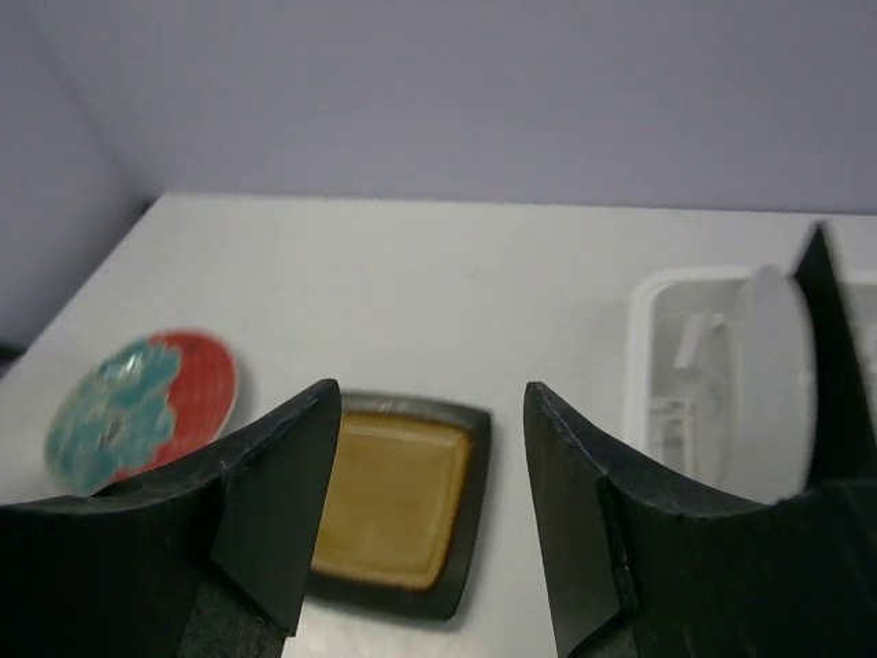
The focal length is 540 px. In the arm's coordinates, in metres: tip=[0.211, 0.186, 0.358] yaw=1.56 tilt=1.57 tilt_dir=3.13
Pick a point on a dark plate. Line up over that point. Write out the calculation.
Dark plate: at (829, 342)
Going straight down, the gripper lands at: (518, 636)
Offset right in the image: about 0.204 m
Offset up in the image: about 0.113 m
Image right, in the arm's axes = (cos(yaw), sin(yaw)) = (cos(1.56), sin(1.56)) = (0.011, 1.000)
Image up, in the arm's axes = (-sin(yaw), cos(yaw)) = (-1.000, 0.011)
Move = offset right * image right + offset up * image up = 0.204 * (0.011, 1.000) + 0.113 * (-1.000, 0.011) = (-0.111, 0.205) m
New position = tip + move = (0.211, 0.186) + (-0.111, 0.205) = (0.100, 0.391) m
Distance to move = sqrt((-0.111)^2 + 0.205^2) = 0.233 m
Lined up before moving (within 0.02 m)? 0.233 >= 0.02, so no
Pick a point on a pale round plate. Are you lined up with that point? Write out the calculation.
Pale round plate: at (774, 377)
Going straight down, the gripper lands at: (518, 636)
Offset right in the image: about 0.172 m
Offset up in the image: about 0.100 m
Image right, in the arm's axes = (cos(yaw), sin(yaw)) = (cos(1.56), sin(1.56)) = (0.011, 1.000)
Image up, in the arm's axes = (-sin(yaw), cos(yaw)) = (-1.000, 0.011)
Move = offset right * image right + offset up * image up = 0.172 * (0.011, 1.000) + 0.100 * (-1.000, 0.011) = (-0.098, 0.173) m
New position = tip + move = (0.211, 0.186) + (-0.098, 0.173) = (0.113, 0.359) m
Distance to move = sqrt((-0.098)^2 + 0.173^2) = 0.199 m
Lined up (within 0.02 m)? 0.199 >= 0.02, so no
